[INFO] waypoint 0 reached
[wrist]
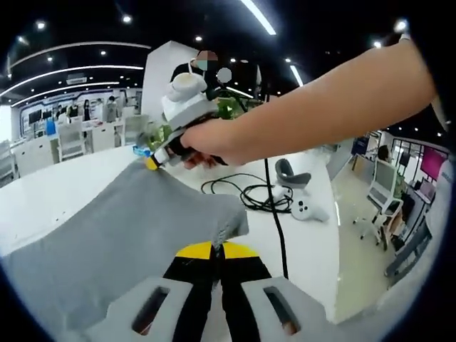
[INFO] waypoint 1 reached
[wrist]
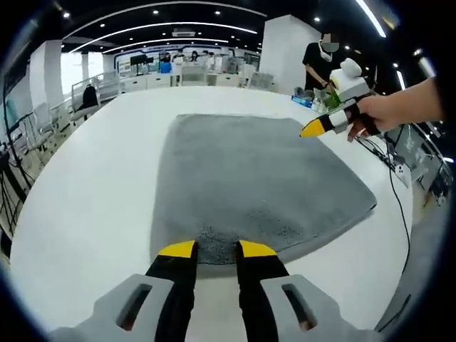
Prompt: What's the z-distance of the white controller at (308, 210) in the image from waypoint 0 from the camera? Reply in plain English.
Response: The white controller at (308, 210) in the image from waypoint 0 is at a depth of 37.8 cm.

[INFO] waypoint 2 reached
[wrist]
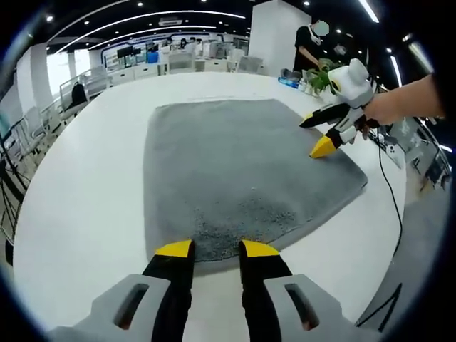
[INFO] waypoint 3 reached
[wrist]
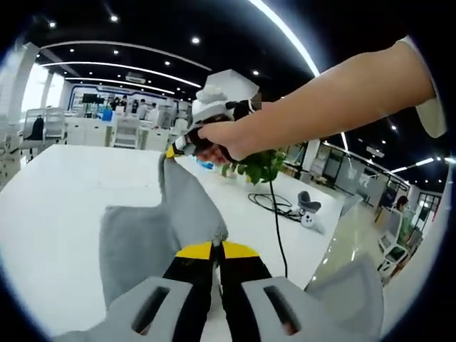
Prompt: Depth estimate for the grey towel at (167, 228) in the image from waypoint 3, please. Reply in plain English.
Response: The grey towel at (167, 228) in the image from waypoint 3 lies at roughly 35.8 cm from the camera.

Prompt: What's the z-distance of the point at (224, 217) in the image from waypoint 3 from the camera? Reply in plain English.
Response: The scene depth at the point at (224, 217) in the image from waypoint 3 is 50.3 cm.

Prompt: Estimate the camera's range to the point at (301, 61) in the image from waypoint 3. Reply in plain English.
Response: The point at (301, 61) in the image from waypoint 3 sits 222.4 cm from the camera.

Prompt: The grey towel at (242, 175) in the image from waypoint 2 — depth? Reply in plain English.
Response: The grey towel at (242, 175) in the image from waypoint 2 sits 18.4 cm from the camera.

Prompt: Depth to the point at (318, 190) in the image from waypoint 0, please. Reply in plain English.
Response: The camera is separated from the point at (318, 190) in the image from waypoint 0 by 58.7 cm.

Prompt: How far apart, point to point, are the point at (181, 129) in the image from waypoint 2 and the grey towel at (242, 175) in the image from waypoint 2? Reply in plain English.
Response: Taking depth into account, the point at (181, 129) in the image from waypoint 2 and the grey towel at (242, 175) in the image from waypoint 2 are 14.3 cm apart.

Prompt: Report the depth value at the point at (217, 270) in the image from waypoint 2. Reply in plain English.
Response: Along the camera's viewing axis, the point at (217, 270) in the image from waypoint 2 is 10.7 cm out.

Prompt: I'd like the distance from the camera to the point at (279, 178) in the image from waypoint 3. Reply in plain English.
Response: Measured from the camera, the point at (279, 178) in the image from waypoint 3 is 139.1 cm away.

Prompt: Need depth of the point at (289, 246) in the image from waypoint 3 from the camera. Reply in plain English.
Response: The camera is separated from the point at (289, 246) in the image from waypoint 3 by 41.8 cm.

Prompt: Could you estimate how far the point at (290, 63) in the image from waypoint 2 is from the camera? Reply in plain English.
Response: The point at (290, 63) in the image from waypoint 2 is at a depth of 207.0 cm.

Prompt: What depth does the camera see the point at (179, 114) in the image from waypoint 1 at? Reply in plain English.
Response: Relative to the camera, the point at (179, 114) in the image from waypoint 1 sits at a depth of 37.9 cm.

